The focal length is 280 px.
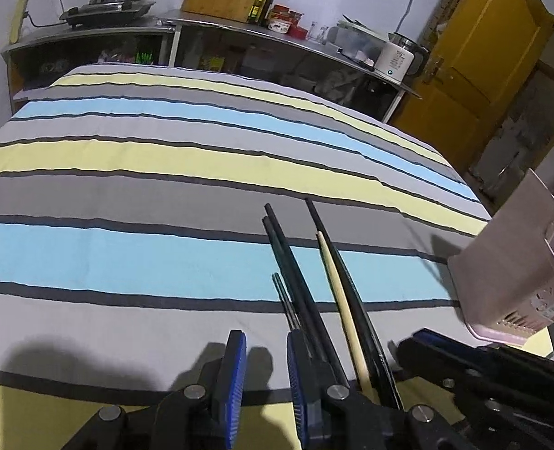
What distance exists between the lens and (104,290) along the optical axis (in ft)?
0.419

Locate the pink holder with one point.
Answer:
[523, 275]

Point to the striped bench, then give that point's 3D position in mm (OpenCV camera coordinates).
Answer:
(136, 184), at (-102, -32, 186)

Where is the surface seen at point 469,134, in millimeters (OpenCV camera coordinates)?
(1282, -657, 1491)

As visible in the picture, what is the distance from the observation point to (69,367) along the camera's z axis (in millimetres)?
94

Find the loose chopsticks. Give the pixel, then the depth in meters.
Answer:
(305, 295), 0.168 meters

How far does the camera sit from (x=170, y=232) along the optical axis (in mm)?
169

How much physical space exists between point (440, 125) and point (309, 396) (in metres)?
1.786

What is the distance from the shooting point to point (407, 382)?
147 mm

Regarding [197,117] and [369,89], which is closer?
[197,117]

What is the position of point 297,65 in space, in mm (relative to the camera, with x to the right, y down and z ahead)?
(108, -846, 1299)

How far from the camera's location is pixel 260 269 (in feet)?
0.566

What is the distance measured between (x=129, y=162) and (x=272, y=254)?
0.452 ft

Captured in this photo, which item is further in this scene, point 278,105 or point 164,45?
point 164,45

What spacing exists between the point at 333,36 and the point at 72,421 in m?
1.657

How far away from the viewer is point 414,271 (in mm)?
223

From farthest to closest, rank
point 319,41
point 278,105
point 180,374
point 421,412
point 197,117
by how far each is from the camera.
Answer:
point 319,41, point 278,105, point 197,117, point 180,374, point 421,412

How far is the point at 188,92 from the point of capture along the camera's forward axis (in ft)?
1.068

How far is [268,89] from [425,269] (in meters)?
0.354

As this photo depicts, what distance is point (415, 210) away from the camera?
11.78 inches
